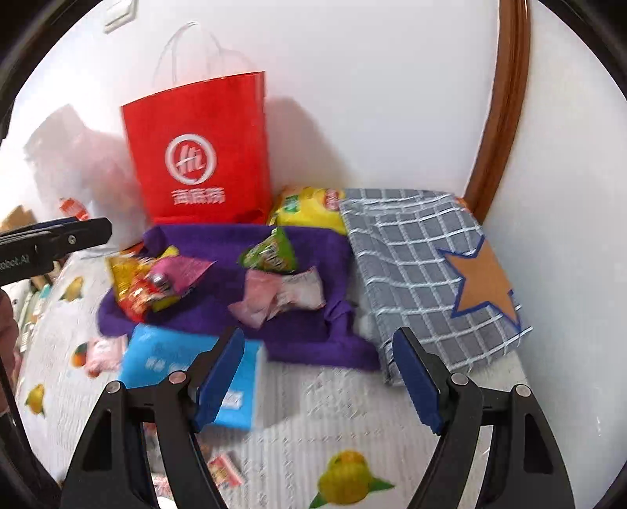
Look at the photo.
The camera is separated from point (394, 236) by 385 millimeters.
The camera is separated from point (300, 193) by 426 millimeters.
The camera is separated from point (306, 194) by 428 millimeters.
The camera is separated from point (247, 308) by 292 millimeters.
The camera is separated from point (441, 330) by 272 millimeters.
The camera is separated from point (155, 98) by 215 millimeters.
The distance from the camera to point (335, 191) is 446 millimeters.
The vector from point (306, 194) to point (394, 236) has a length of 174 millimeters.
